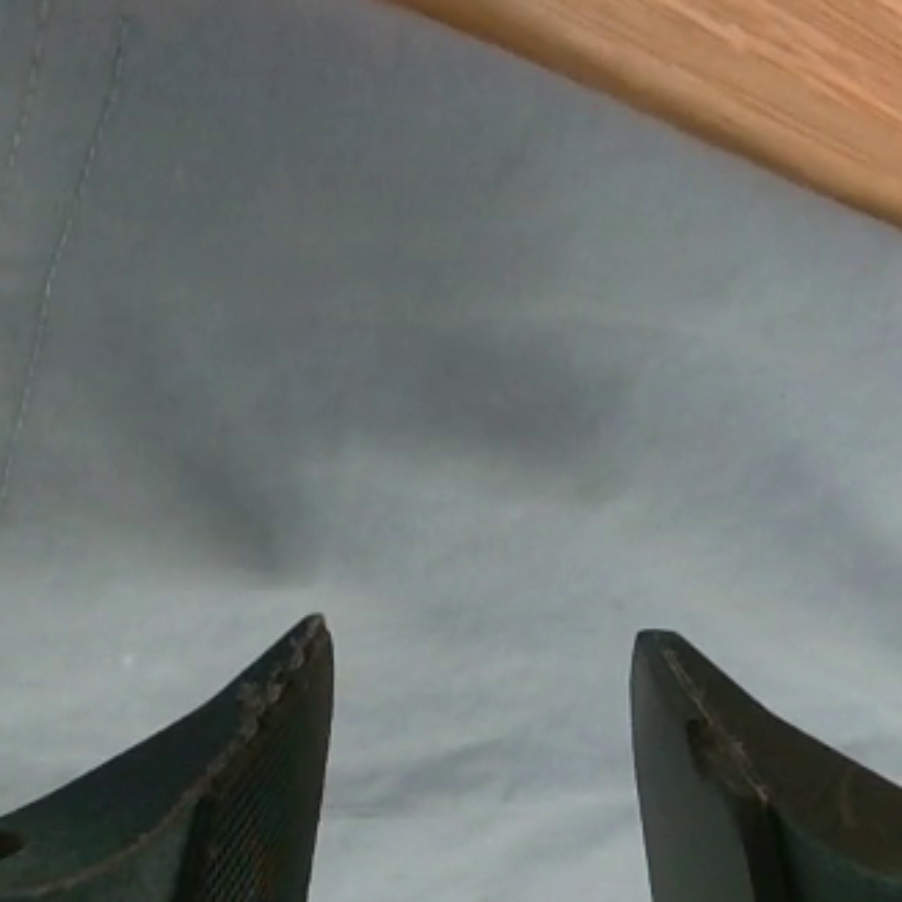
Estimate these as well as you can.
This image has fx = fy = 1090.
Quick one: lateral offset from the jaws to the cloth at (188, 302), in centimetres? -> For the cloth at (188, 302): 3.6 cm to the left.
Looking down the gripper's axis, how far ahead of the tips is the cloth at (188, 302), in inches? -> I'd say 0.9 in.
